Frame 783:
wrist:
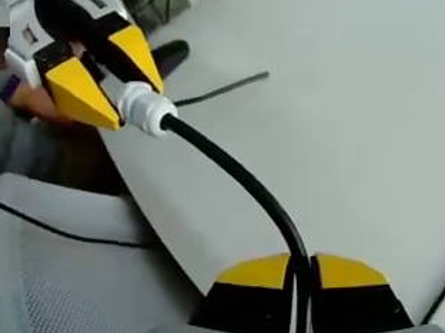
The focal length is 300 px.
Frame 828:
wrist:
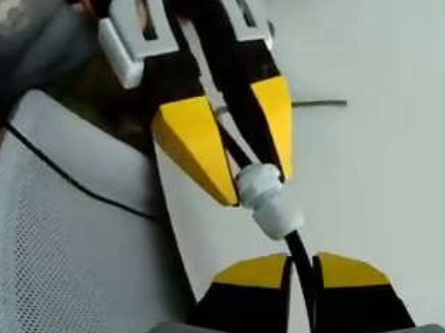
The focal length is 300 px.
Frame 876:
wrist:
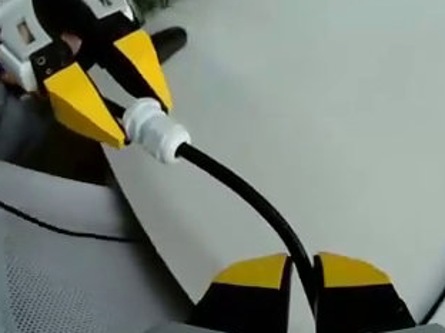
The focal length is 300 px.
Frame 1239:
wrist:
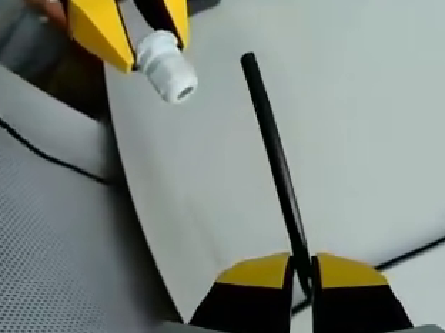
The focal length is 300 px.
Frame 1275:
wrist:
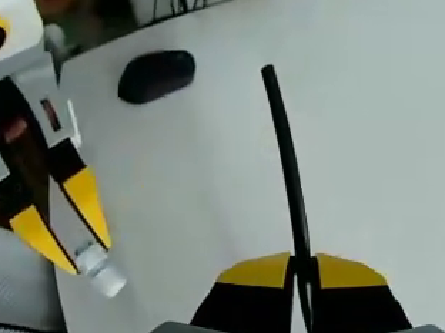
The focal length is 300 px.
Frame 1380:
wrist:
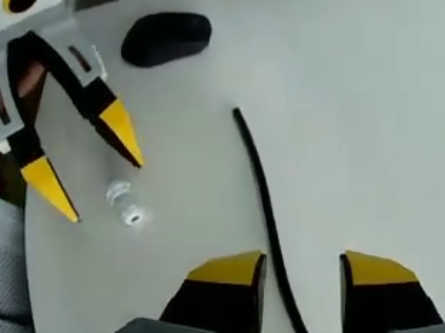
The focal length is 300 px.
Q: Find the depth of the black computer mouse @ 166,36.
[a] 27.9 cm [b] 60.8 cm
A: a
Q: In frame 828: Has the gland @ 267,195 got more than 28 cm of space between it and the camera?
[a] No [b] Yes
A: a
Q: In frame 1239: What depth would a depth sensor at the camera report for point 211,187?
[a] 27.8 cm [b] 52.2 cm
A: a
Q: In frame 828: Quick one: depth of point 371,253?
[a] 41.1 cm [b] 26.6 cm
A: b
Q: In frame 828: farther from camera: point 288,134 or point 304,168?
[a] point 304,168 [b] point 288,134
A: a
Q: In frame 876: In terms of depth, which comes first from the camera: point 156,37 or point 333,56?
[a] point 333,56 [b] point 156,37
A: a
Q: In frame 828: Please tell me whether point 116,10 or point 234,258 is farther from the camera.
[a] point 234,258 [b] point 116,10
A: a
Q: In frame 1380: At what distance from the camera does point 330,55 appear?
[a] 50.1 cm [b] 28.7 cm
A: b
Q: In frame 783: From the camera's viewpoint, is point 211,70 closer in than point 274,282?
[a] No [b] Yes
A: a
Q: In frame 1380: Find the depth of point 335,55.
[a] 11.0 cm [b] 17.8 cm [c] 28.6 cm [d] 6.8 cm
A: c
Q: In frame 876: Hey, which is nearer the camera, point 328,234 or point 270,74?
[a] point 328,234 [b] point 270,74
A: a
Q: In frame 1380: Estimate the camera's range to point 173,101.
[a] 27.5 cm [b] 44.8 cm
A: a
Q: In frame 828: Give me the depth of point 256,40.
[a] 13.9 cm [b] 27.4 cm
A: a
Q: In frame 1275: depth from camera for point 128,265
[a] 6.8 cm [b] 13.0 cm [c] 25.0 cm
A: c
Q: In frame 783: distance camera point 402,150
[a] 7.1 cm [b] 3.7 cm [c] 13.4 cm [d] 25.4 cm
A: d
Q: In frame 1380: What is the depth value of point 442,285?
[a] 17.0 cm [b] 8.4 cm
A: a
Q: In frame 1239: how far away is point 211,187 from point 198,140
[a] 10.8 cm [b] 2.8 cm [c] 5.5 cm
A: c
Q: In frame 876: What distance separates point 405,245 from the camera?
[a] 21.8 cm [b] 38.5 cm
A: a
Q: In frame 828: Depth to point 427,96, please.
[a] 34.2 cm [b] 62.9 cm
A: a
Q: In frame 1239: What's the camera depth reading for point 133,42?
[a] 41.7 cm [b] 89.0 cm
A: a
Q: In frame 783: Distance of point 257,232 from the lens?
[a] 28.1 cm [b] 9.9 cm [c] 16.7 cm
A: a
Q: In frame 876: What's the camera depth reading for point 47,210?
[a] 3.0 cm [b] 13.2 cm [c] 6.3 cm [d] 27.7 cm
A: d
